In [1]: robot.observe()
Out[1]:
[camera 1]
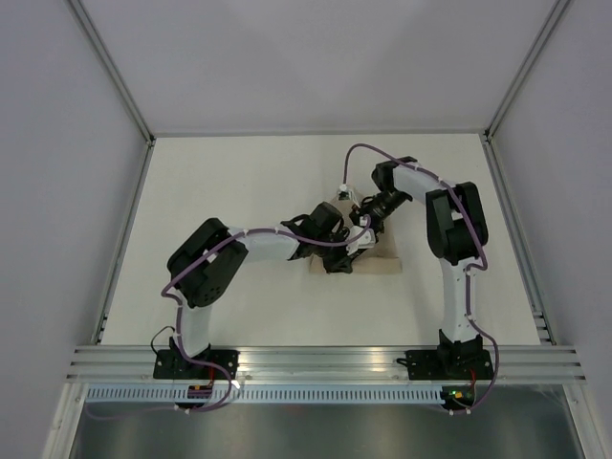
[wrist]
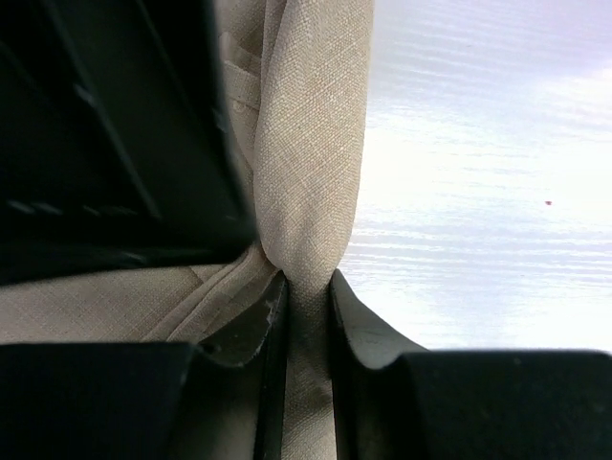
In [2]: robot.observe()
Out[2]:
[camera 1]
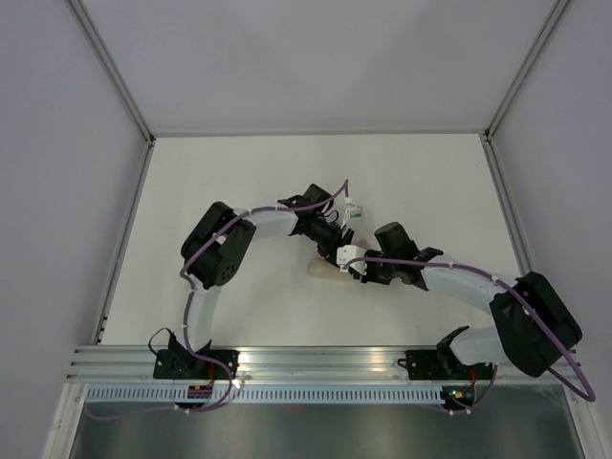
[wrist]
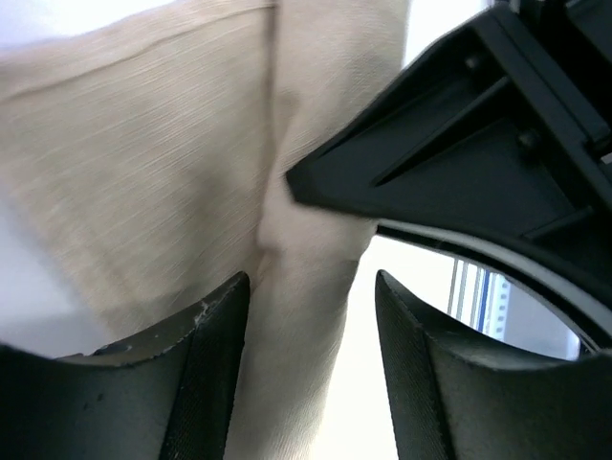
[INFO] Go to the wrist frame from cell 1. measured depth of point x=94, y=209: 6.3 cm
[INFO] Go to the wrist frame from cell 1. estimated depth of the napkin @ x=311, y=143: 12.9 cm
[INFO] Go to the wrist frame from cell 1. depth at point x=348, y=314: 10.1 cm
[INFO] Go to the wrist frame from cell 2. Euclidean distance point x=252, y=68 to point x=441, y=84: 7.3 cm
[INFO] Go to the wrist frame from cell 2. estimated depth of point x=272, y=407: 14.1 cm
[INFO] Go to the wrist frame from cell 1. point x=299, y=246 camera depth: 13.1 cm
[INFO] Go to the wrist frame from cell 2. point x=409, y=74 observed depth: 11.5 cm
